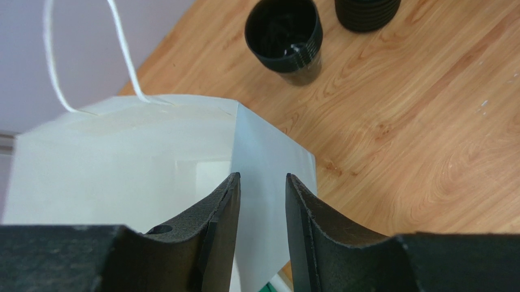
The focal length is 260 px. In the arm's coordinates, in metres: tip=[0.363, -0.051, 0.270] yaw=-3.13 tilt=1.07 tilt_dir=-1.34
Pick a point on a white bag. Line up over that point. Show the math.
White bag: pixel (85, 164)
Going straight down, the gripper lands at: (327, 188)
Error right in the image ≈ -0.209 m
Error up in the image ≈ 0.018 m
Image right, in the arm's axes = (cos(yaw), sin(yaw)) = (cos(-3.13), sin(-3.13)) = (-1.000, -0.012)
Image up, in the arm's axes = (-sin(yaw), cos(yaw)) = (0.012, -1.000)
Move = error right * image right + error up * image up = -0.209 * (-1.000, -0.012) + 0.018 * (0.012, -1.000) = (0.209, -0.015) m
Goal = tip + move = (0.363, -0.051) + (0.209, -0.015) = (0.572, -0.066) m
Length of the move = sqrt(0.209^2 + (-0.015)^2) = 0.210 m
Lined up before the move (within 0.02 m)? 0.210 >= 0.02, so no
